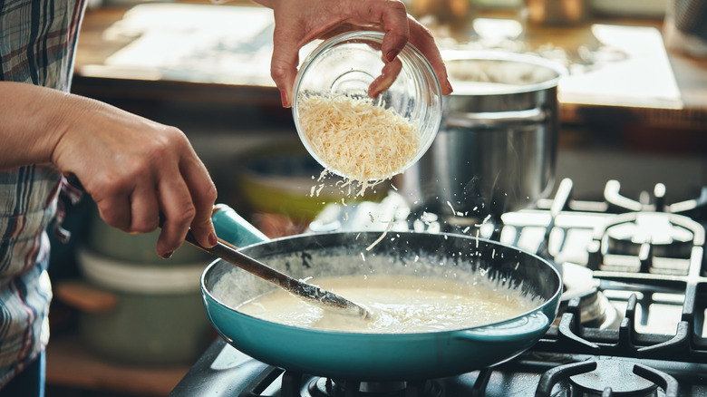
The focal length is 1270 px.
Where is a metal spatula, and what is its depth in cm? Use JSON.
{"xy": [282, 279], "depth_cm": 101.2}
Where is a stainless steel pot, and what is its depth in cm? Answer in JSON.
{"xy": [490, 138], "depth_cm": 126.9}
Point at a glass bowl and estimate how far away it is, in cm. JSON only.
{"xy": [353, 83], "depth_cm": 118.9}
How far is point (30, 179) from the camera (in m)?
1.135
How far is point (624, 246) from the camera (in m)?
1.244
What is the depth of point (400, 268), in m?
1.166
